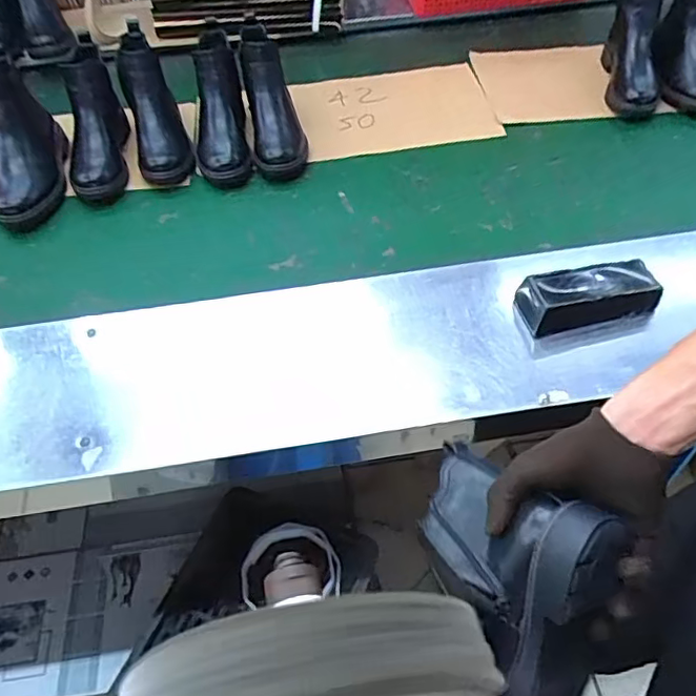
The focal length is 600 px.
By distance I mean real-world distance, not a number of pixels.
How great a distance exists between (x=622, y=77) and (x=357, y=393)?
0.763m

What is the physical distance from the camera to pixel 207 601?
1.066m

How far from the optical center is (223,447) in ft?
2.067

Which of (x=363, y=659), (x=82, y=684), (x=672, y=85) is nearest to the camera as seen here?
(x=363, y=659)

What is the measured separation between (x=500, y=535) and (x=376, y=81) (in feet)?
3.012

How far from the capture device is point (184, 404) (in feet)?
2.183

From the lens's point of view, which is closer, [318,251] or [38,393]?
[38,393]

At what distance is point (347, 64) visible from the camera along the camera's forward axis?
4.114 feet

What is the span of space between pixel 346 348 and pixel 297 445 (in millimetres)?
132

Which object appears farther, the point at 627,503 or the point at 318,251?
the point at 318,251

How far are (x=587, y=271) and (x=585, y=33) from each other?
32.27 inches

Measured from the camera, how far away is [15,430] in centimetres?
64.8

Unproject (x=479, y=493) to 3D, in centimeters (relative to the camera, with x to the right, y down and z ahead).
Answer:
(10.9, 12.0, 49.5)

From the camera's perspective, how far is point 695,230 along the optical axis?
793 mm

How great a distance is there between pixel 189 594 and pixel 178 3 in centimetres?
108.5

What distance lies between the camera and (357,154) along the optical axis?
102.0cm

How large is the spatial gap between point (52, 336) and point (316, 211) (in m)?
0.404

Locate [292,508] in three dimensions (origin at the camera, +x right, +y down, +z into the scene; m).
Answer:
(-0.118, 0.341, 1.279)

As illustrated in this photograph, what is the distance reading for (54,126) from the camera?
955mm

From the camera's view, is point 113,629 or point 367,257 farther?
point 113,629

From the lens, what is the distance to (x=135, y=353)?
71.3 centimetres

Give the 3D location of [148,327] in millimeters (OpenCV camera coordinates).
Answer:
(-242, -25, 729)

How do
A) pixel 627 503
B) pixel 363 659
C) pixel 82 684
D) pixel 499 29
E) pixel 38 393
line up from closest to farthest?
pixel 363 659
pixel 627 503
pixel 38 393
pixel 82 684
pixel 499 29
